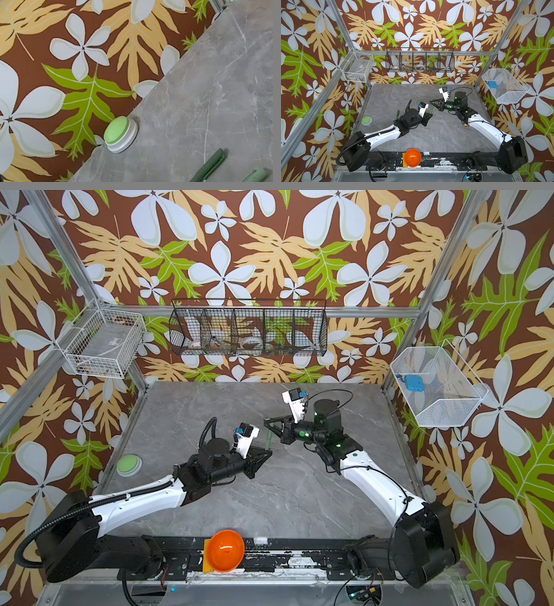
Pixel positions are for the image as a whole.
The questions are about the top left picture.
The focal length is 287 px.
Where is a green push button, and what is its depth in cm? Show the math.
Pixel: (120, 132)
Endpoints: (107, 149), (133, 119)
Span in the image = √((133 - 107)² + (149 - 119)²) = 40 px
True span ≈ 8.7 cm
Distance = focal length · true span / span in the image = 287 · 8.7 / 40 = 62.4 cm
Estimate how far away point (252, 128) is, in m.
0.470
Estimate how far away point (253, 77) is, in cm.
54.1
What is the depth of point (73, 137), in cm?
75.2
